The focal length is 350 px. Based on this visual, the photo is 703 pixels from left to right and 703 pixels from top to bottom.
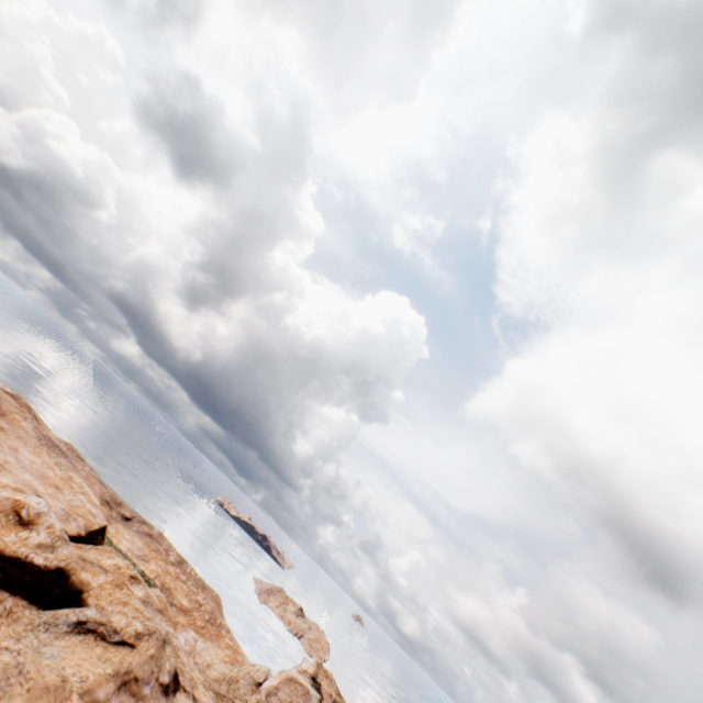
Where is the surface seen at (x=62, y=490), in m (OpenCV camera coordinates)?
(-24.24, 11.64, 29.44)

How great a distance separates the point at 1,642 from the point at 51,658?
5165mm

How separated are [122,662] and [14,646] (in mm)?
8030

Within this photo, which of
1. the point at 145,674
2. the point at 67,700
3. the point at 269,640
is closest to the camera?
the point at 67,700

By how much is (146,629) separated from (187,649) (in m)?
16.3

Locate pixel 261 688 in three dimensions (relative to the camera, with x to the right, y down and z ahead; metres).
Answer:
(-8.68, 32.63, 34.06)

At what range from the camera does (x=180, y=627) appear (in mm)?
34750

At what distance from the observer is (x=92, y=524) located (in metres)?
29.8

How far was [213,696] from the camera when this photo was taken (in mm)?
31031

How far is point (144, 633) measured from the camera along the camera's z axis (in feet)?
69.9

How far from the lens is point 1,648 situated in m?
12.3

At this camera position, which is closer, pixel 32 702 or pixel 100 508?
pixel 32 702

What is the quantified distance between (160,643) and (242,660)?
24927mm

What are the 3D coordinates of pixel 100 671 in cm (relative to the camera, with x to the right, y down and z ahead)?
(-1176, 1500, 1647)

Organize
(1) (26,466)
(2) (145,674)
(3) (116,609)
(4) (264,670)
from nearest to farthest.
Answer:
(2) (145,674) → (3) (116,609) → (1) (26,466) → (4) (264,670)

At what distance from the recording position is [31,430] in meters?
31.9

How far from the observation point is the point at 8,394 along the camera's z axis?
31.6m

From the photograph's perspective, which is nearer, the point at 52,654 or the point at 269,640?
the point at 52,654

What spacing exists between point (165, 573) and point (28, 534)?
24.3 metres

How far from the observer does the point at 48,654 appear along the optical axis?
16.3 meters

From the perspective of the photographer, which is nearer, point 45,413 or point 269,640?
point 269,640

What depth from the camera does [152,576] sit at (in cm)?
3731

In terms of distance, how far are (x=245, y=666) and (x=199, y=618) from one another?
7.14m
